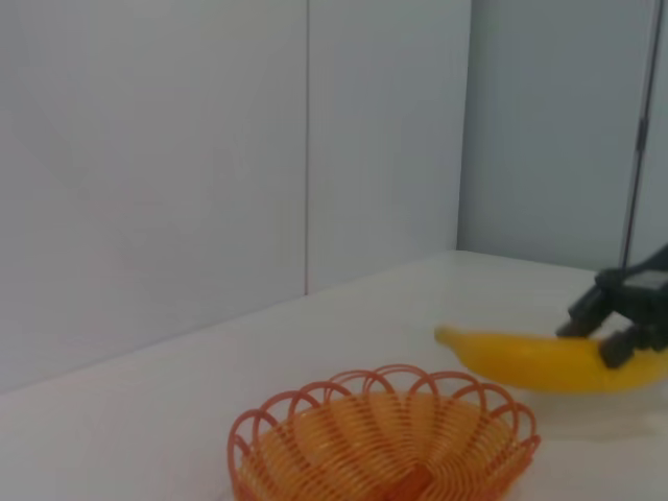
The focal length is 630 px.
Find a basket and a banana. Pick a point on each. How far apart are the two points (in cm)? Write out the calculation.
Basket: at (367, 443), depth ≈ 36.1 cm
Banana: at (539, 364), depth ≈ 38.6 cm
Offset across the image ≈ 11.2 cm
Depth offset = 38.6 - 36.1 = 2.5 cm
Distance = √(offset across the image² + depth offset²) = √(11.2² + 2.5²) = 11.5 cm
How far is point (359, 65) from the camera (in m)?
0.705
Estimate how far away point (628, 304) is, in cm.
41.7
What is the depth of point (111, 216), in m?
0.500
